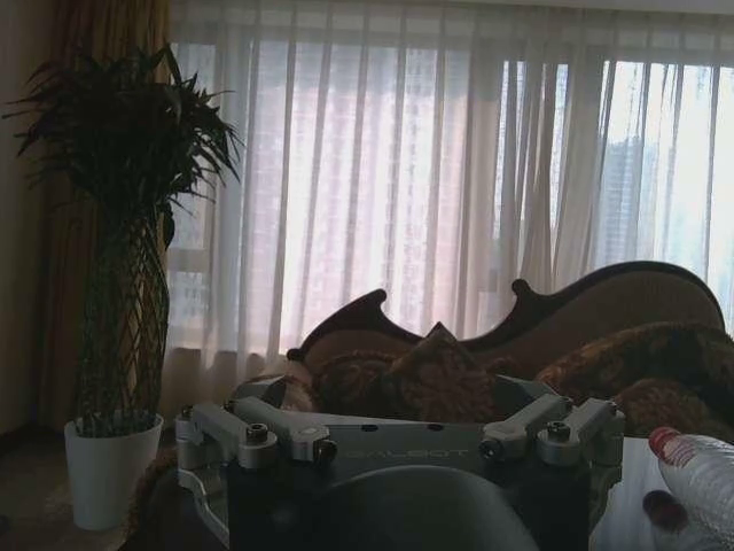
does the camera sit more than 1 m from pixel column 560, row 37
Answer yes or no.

Yes.

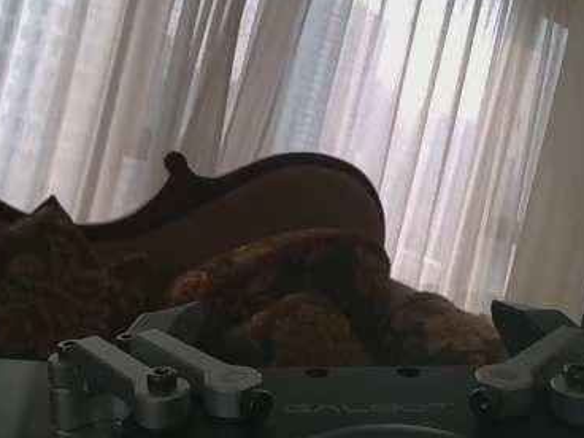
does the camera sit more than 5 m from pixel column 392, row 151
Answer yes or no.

No.

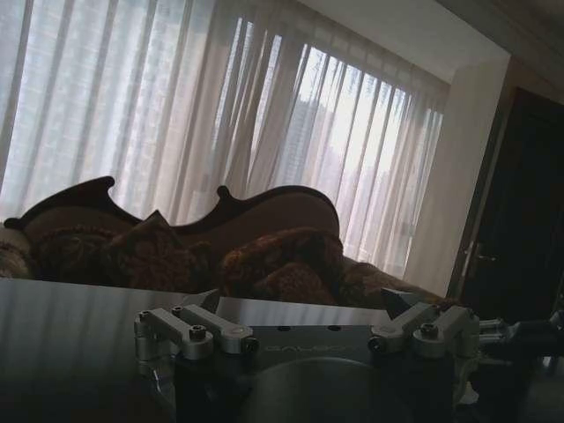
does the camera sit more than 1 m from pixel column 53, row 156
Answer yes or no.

Yes.

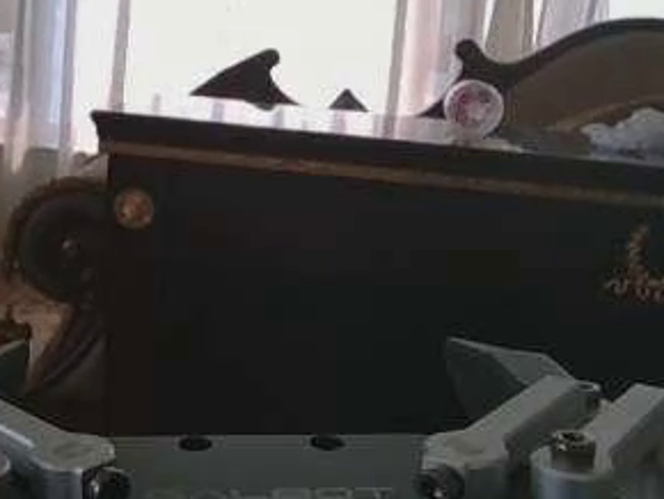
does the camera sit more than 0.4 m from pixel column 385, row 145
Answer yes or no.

Yes.

